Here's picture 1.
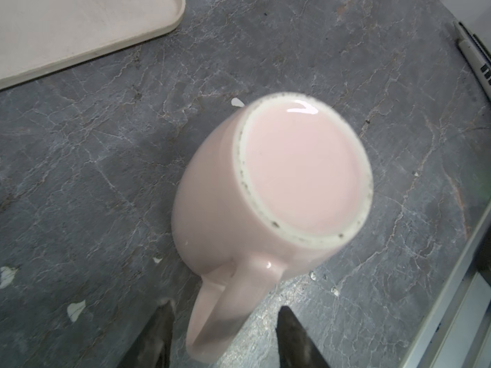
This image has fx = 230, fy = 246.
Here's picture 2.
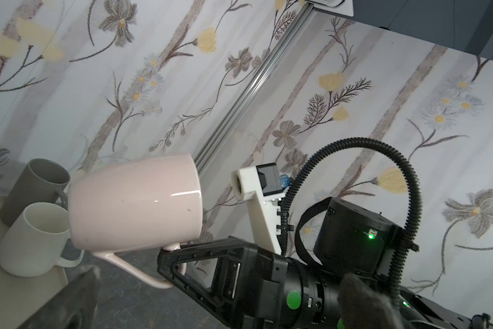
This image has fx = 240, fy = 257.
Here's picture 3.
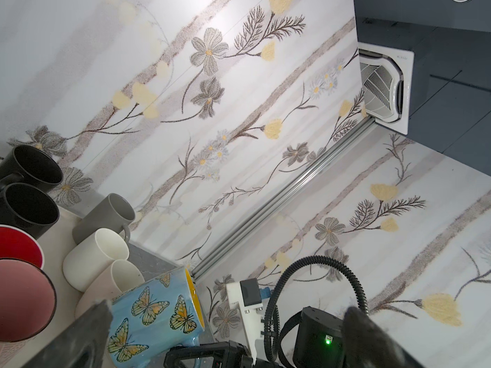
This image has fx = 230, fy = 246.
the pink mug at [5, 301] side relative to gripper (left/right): Left.
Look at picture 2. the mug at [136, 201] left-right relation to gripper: Left.
